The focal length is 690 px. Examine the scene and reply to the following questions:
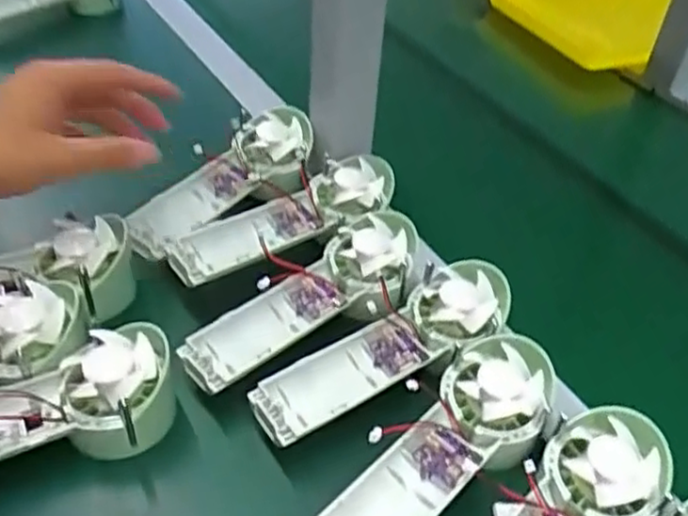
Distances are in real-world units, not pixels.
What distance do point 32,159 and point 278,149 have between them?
212 mm

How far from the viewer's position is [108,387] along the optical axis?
0.38 m

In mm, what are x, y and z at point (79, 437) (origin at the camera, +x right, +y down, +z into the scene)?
(-143, 97, 383)

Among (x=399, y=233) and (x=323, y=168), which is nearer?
(x=399, y=233)

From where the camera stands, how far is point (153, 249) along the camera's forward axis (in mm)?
489

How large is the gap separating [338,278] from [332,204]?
75 millimetres

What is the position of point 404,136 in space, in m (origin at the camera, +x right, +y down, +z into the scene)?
(0.055, -0.111, 0.628)

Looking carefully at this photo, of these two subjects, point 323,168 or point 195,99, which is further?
point 195,99

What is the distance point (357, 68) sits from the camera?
0.57 m

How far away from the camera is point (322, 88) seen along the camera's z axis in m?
0.58

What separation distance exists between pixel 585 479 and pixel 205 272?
0.867ft

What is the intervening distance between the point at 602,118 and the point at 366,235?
47.3 centimetres

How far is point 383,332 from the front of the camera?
440 mm

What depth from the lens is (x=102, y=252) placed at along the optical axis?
1.515ft

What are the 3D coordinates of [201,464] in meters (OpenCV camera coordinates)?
(-0.084, 0.122, 0.413)

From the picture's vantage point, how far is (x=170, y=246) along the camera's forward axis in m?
0.47

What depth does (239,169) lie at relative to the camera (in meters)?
0.56

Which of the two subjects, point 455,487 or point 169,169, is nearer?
point 455,487

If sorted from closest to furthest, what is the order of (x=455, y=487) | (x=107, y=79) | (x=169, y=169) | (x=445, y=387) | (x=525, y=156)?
(x=455, y=487)
(x=445, y=387)
(x=107, y=79)
(x=169, y=169)
(x=525, y=156)

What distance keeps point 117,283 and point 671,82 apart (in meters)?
0.62

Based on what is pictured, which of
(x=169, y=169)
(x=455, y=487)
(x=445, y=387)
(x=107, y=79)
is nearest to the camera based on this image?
(x=455, y=487)

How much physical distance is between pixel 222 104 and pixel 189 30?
0.608ft

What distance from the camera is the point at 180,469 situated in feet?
1.35
